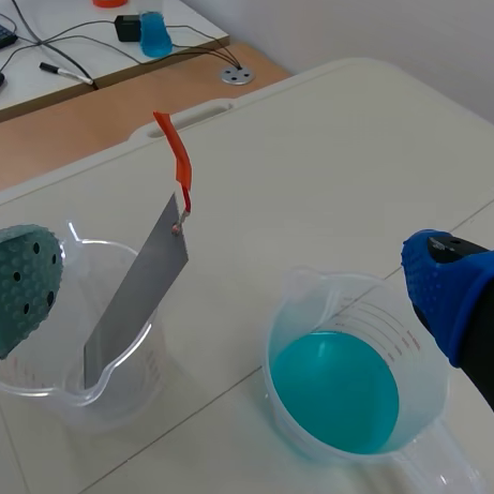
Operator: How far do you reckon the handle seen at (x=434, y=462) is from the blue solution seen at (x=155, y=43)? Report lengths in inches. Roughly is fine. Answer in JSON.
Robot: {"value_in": 36}
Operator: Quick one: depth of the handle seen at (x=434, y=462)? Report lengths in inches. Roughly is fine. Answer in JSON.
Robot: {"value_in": 10}
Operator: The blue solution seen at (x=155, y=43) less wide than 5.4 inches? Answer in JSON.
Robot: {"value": true}
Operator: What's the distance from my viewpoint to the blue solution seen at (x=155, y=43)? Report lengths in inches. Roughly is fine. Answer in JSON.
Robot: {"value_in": 36}
